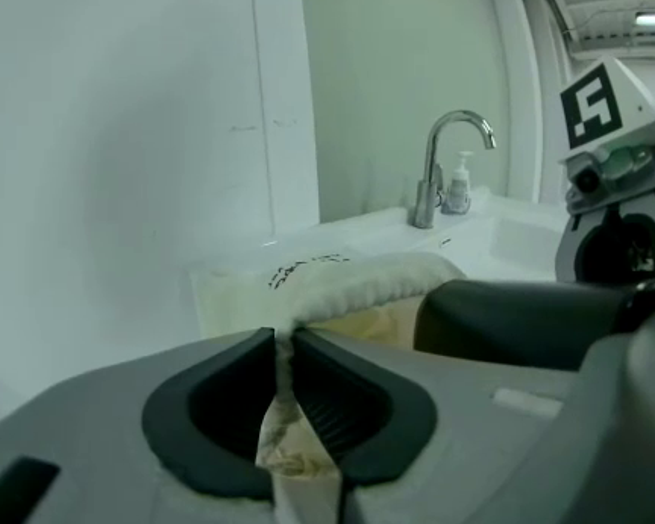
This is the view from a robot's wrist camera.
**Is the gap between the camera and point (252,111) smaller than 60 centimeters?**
yes

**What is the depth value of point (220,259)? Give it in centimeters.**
36 centimeters

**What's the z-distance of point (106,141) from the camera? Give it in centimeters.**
20 centimeters

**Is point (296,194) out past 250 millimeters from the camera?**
yes

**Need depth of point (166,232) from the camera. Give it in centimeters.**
30 centimeters

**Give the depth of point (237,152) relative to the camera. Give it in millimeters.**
311 millimeters

